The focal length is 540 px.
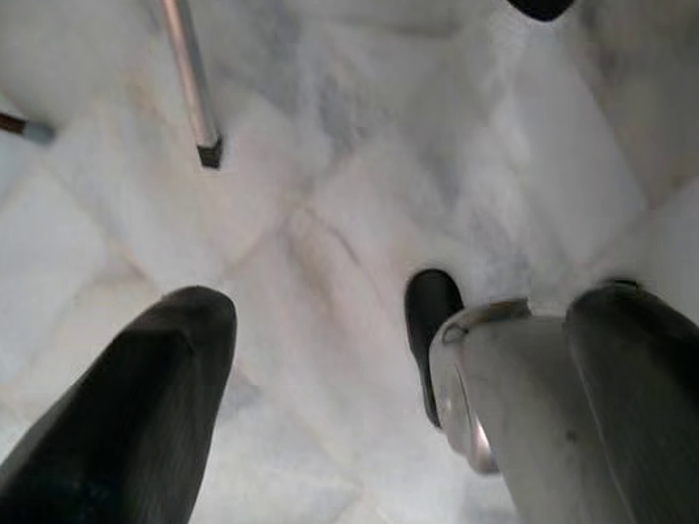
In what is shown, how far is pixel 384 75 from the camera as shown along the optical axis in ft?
2.080

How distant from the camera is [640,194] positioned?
61.5 centimetres

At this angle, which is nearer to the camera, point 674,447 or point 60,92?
point 674,447

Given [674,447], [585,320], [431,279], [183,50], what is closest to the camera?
[674,447]

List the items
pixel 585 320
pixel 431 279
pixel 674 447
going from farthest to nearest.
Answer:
pixel 431 279
pixel 585 320
pixel 674 447

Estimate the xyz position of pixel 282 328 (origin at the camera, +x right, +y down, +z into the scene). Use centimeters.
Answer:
(-8.2, 8.1, 65.3)

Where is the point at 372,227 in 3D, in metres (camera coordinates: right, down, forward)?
(0.028, -0.041, 0.640)

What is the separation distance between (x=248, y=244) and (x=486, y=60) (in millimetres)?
357

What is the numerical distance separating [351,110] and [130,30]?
0.284 m

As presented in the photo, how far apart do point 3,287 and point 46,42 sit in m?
0.307

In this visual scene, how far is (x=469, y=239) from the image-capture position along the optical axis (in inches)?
24.87

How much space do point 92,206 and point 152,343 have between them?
2.186ft

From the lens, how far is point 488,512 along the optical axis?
2.089ft

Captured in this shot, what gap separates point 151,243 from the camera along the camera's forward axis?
2.177ft

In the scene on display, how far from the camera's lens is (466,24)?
625mm

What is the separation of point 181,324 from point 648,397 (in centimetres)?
6.8

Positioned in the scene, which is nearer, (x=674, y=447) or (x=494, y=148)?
(x=674, y=447)

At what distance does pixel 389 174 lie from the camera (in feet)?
2.090

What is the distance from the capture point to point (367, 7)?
2.078 ft

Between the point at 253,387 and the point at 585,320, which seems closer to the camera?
the point at 585,320

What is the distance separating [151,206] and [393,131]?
30.8 cm

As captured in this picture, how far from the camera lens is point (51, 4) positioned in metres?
0.662

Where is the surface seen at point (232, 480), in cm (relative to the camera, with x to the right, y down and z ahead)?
(-14.7, 27.5, 66.4)
